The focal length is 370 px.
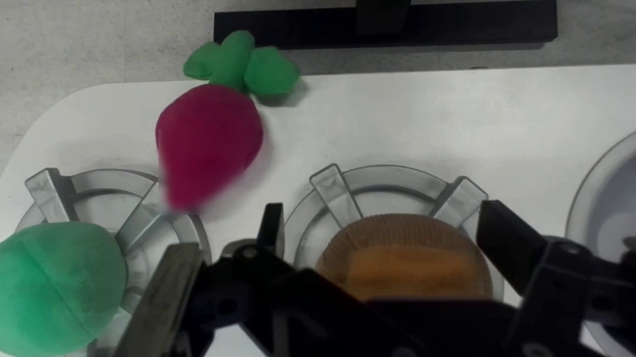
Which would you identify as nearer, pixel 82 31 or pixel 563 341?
pixel 563 341

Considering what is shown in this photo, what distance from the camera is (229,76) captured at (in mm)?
241

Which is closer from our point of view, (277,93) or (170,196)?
(170,196)

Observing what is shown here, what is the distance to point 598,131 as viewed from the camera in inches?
9.04

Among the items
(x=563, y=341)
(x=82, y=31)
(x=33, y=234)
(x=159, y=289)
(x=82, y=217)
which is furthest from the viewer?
(x=82, y=31)

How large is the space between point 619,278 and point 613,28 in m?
0.826

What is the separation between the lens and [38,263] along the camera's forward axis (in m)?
0.173

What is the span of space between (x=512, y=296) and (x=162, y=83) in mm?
272

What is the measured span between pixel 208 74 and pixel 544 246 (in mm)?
221

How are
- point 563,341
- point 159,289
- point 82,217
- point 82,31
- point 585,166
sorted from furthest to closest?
point 82,31 → point 82,217 → point 585,166 → point 159,289 → point 563,341

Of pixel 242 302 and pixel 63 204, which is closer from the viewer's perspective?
pixel 242 302

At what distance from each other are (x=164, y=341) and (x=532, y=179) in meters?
0.228

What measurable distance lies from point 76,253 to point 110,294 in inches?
1.24

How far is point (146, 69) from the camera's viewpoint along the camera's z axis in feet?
2.509

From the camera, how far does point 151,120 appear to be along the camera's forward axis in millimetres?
260

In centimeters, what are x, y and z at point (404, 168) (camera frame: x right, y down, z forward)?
(5.5, -0.6, 23.3)

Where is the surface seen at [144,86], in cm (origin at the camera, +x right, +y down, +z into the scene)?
(-12.4, -6.6, 26.4)

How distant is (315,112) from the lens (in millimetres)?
248

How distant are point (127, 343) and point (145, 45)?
2.706ft

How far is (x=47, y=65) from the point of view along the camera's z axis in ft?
2.606

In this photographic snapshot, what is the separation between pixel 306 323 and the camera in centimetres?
8.4

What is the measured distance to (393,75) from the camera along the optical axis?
0.805 feet

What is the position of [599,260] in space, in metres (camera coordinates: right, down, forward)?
(0.090, 0.026, 0.117)
